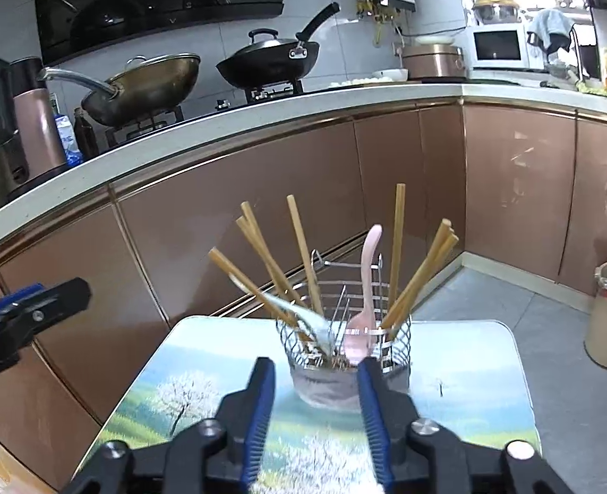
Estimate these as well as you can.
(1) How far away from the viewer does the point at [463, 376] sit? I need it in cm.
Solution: The camera is 35.9 cm from the point at [463, 376].
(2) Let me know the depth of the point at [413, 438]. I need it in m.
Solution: Close to 0.070 m.
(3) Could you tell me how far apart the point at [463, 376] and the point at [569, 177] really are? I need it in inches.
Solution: Roughly 35.3 in in a straight line.
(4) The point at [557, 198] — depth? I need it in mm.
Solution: Roughly 857 mm from the viewpoint.
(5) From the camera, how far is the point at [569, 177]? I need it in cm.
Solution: It's roughly 79.3 cm from the lens.
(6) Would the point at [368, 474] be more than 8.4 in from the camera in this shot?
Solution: Yes
